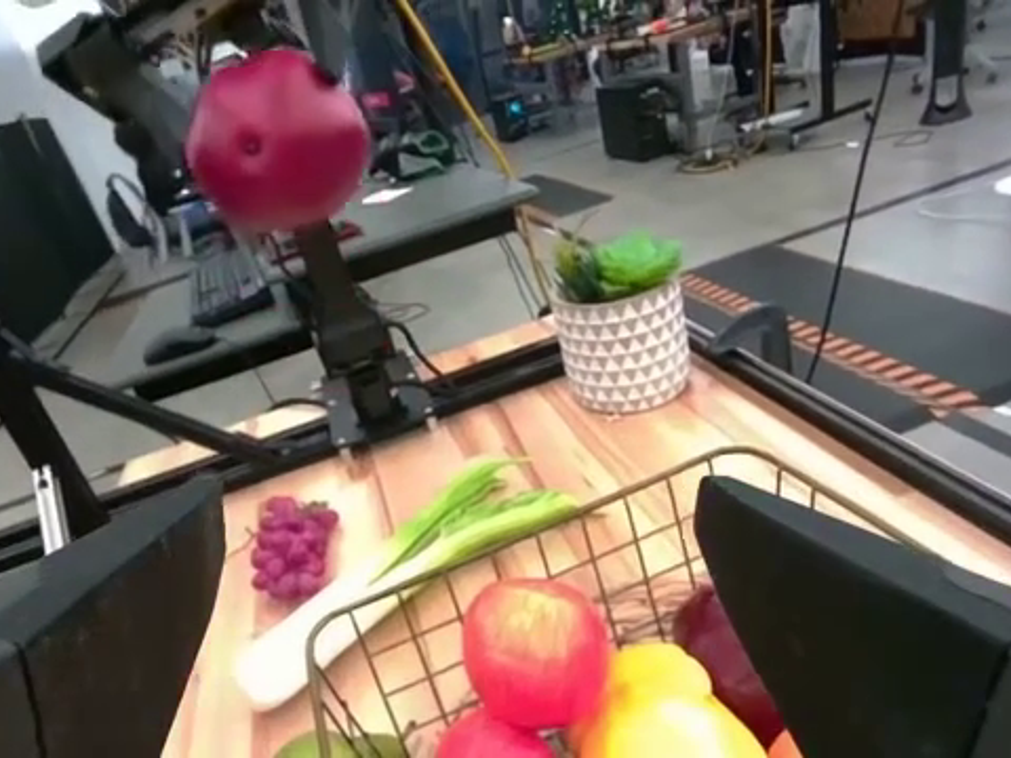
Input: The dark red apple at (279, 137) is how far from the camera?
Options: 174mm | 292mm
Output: 292mm
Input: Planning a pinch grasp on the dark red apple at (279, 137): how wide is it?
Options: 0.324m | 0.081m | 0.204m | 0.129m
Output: 0.081m
